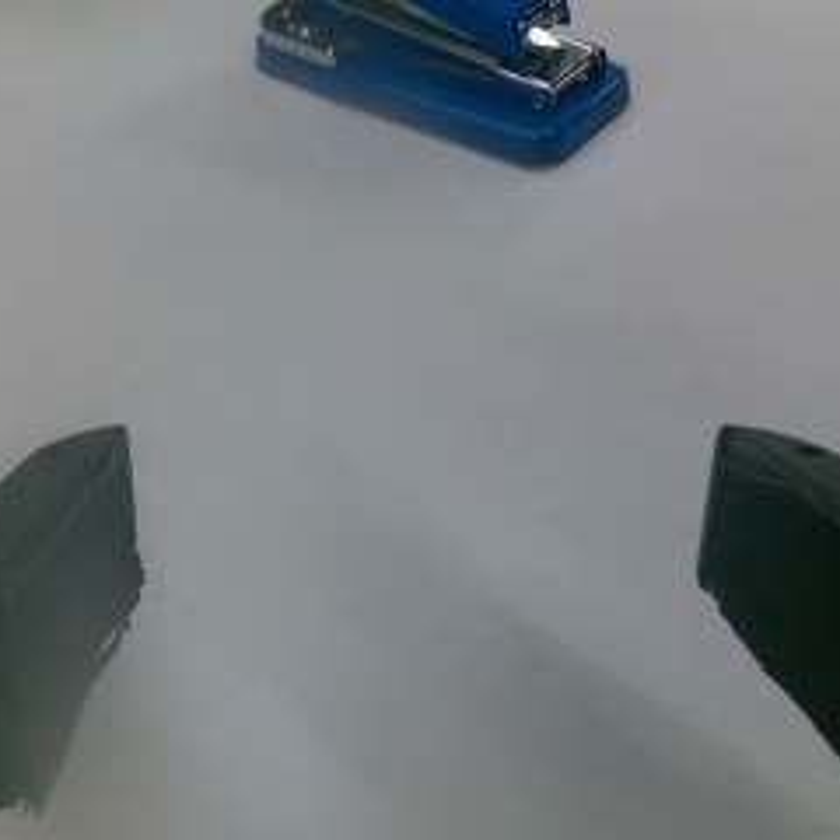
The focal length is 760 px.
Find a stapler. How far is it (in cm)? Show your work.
Location: (460, 64)
Edges: (302, 84), (628, 84)
Size in pixels = 628 − 302 = 326 px
Physical size ≈ 10.8 cm
Distance = focal length × physical size ÷ size in pixels = 760 × 10.8 ÷ 326 = 25.2 cm
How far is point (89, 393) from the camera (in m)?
0.196
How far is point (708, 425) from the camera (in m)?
0.162
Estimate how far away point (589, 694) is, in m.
0.134
